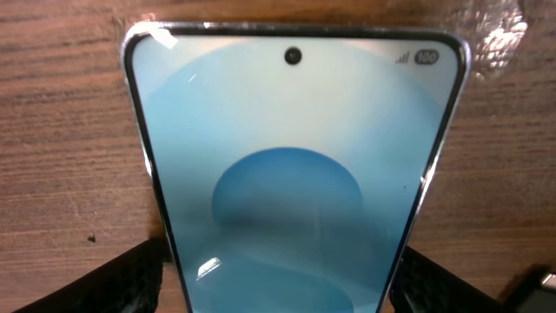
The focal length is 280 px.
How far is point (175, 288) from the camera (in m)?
0.108
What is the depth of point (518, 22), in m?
0.061
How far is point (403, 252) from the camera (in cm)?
8.6
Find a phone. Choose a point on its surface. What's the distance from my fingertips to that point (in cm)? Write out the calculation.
Where the fingertips would meet: pixel (275, 257), depth ≈ 9.5 cm
Phone: pixel (294, 114), depth ≈ 6.2 cm
Forward = object depth - fingertip depth = 6.2 - 9.5 = -3.3 cm
Right of the fingertips ≈ 0.4 cm
Down from the fingertips ≈ -4.3 cm
Total distance = √(forward² + right² + down²) = √((-3.3)² + 0.4² + (-4.3)²) = 5.4 cm
